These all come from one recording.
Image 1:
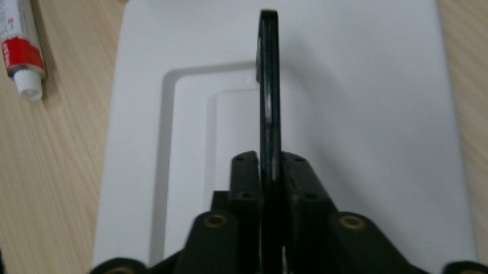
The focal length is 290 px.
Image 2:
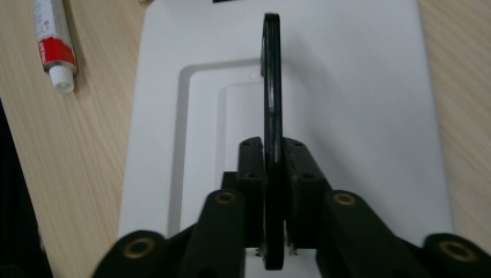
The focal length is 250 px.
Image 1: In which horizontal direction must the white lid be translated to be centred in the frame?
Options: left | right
right
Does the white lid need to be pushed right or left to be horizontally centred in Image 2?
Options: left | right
right
